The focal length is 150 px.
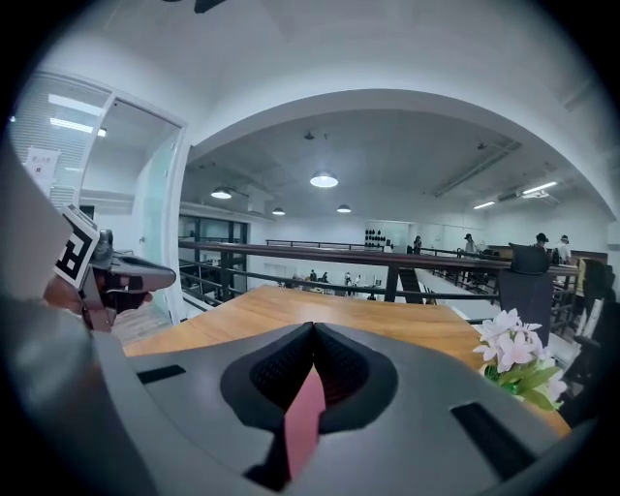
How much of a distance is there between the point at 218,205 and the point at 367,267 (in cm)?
665.9

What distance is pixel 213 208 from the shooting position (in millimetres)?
4558

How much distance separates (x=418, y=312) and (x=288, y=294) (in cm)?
61.2

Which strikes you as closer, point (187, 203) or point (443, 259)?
point (443, 259)

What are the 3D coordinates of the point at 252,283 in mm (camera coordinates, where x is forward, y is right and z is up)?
(7047, -3117, -1662)

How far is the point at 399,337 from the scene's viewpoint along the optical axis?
384 millimetres

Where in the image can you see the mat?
[304, 417]

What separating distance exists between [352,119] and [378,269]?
572.8cm

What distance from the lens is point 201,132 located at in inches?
48.54

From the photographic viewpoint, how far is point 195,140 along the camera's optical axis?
1260mm

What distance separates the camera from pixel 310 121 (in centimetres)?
228.4

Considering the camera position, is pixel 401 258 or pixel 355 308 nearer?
pixel 355 308

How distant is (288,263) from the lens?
746.3 cm

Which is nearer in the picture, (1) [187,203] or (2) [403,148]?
(2) [403,148]

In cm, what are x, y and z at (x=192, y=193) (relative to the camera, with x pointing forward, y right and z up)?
(377.9, -393.9, 187.1)

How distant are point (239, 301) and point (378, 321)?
22.40 inches

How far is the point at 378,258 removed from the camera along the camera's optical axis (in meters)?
0.814

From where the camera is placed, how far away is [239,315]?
1.552ft
